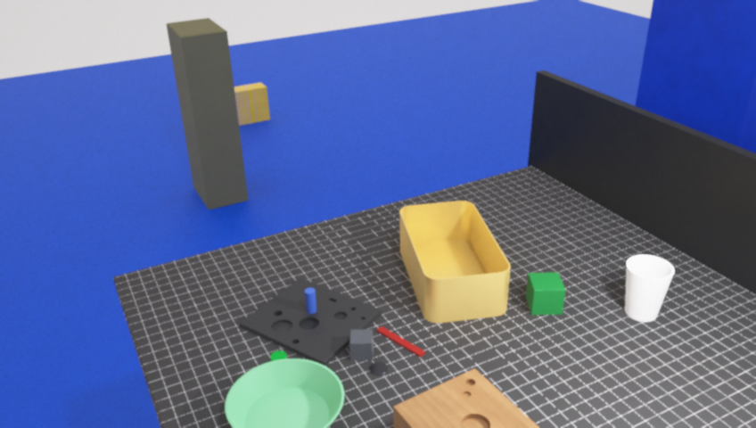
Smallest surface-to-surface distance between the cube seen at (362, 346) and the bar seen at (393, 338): 2.7 cm
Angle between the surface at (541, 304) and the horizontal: 90 deg
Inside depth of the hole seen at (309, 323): 0.7 cm
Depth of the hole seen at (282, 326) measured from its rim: 0.4 cm
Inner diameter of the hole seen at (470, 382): 1.2 cm
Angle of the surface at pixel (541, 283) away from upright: 90 deg
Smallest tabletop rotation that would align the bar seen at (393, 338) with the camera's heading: 45 deg
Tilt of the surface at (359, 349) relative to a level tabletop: 90 deg
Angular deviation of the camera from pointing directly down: 61 deg
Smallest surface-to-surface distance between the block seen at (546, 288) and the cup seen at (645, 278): 9.0 cm
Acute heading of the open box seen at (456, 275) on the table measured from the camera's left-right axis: 81 deg
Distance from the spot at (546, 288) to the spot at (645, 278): 13.8 cm
